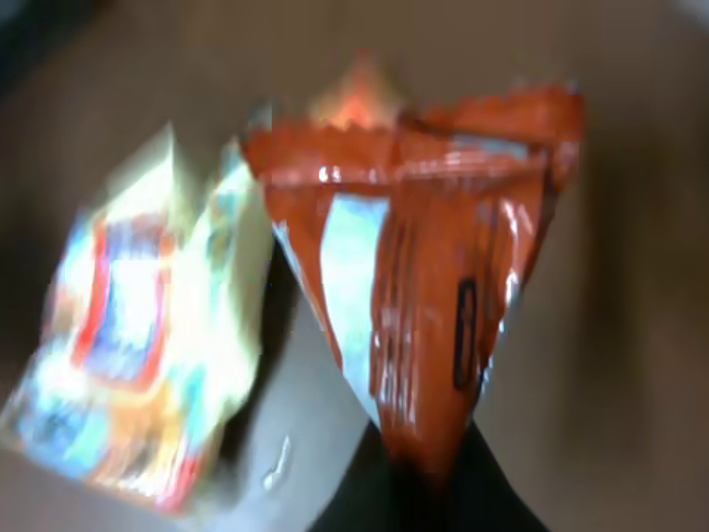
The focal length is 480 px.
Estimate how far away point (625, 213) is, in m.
0.265
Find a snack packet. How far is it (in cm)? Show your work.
Pixel: (136, 383)
Endpoints: (58, 272), (258, 354)
Span in pixels = √((258 − 58)² + (354 − 272)²) = 216 px
Actual span ≈ 11.1 cm
Distance from the camera = focal length × actual span / span in pixels = 480 × 11.1 / 216 = 24.7 cm
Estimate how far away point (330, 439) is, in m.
0.274
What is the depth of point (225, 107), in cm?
29.3
